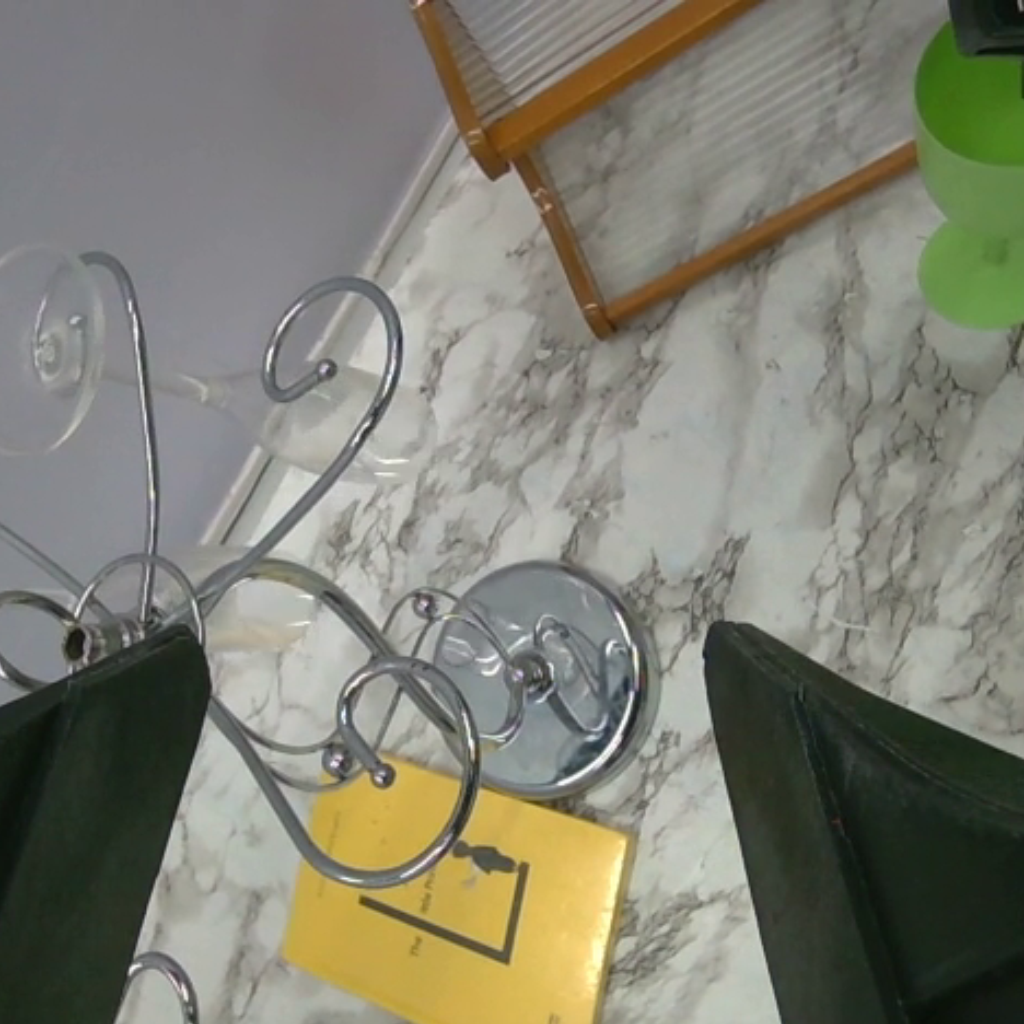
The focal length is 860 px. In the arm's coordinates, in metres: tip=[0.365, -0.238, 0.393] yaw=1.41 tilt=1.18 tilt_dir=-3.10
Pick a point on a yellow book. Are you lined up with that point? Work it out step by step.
Yellow book: at (484, 950)
Going straight down, the gripper lands at: (767, 721)
Error right in the image ≈ -0.172 m
Error up in the image ≈ -0.131 m
Image right, in the arm's axes = (cos(yaw), sin(yaw)) = (cos(1.41), sin(1.41)) = (0.160, 0.987)
Image up, in the arm's axes = (-sin(yaw), cos(yaw)) = (-0.987, 0.160)
Move = error right * image right + error up * image up = -0.172 * (0.160, 0.987) + (-0.131) * (-0.987, 0.160) = (0.102, -0.191) m
Target = tip + move = (0.365, -0.238) + (0.102, -0.191) = (0.467, -0.429) m
Distance to move = sqrt(0.102^2 + (-0.191)^2) = 0.217 m
Lined up (within 0.02 m)? 0.217 >= 0.02, so no
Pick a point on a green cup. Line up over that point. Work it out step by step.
Green cup: at (1009, 163)
Going straight down, the gripper lands at: (767, 721)
Error right in the image ≈ 0.136 m
Error up in the image ≈ 0.223 m
Image right, in the arm's axes = (cos(yaw), sin(yaw)) = (cos(1.41), sin(1.41)) = (0.160, 0.987)
Image up, in the arm's axes = (-sin(yaw), cos(yaw)) = (-0.987, 0.160)
Move = error right * image right + error up * image up = 0.136 * (0.160, 0.987) + 0.223 * (-0.987, 0.160) = (-0.198, 0.170) m
Target = tip + move = (0.365, -0.238) + (-0.198, 0.170) = (0.167, -0.068) m
Distance to move = sqrt((-0.198)^2 + 0.170^2) = 0.261 m
Lined up already (within 0.02 m)? 0.261 >= 0.02, so no
